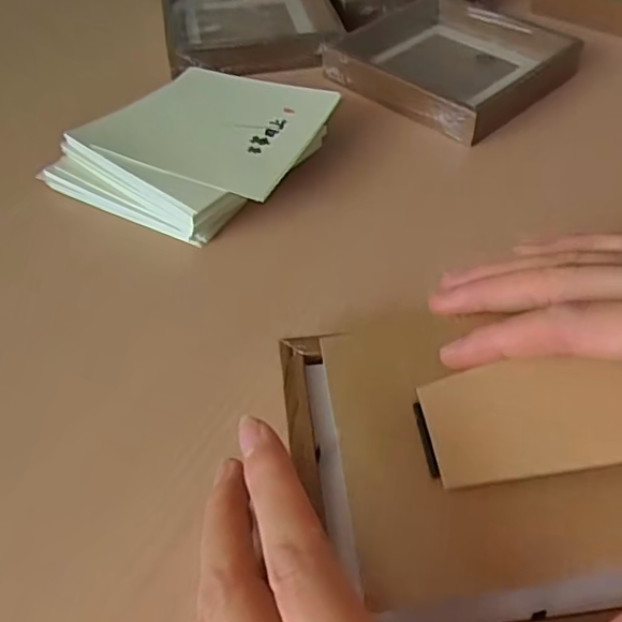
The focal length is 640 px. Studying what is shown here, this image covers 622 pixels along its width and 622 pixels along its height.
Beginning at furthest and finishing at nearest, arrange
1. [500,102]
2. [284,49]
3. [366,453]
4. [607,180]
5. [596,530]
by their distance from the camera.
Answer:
[607,180] → [284,49] → [500,102] → [366,453] → [596,530]

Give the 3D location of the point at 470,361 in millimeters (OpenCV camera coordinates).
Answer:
(54, 17, 218)

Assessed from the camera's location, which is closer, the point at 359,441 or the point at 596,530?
the point at 596,530

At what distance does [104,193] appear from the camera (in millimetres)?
336

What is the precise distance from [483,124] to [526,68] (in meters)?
0.087

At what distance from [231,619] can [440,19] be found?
0.419 m

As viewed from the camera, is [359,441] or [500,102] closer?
[359,441]

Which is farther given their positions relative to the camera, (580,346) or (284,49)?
(284,49)

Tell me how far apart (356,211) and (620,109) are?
0.820 ft

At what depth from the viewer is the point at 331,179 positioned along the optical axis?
0.351m

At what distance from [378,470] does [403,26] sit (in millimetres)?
352

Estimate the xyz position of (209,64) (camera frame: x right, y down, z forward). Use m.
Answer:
(-0.067, -0.163, 0.427)

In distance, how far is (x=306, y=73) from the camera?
43.6cm

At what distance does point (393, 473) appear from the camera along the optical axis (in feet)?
0.679

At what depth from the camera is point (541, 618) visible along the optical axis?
0.606 feet

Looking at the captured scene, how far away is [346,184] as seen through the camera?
1.158ft

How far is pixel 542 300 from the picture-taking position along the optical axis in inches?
8.72

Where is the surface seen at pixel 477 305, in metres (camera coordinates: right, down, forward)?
(0.062, -0.002, 0.238)

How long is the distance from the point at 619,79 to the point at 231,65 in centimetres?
27.4

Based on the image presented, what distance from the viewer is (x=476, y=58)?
437 mm

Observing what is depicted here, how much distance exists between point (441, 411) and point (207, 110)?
0.225 meters

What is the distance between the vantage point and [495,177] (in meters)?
0.454

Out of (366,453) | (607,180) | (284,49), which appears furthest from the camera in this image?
(607,180)
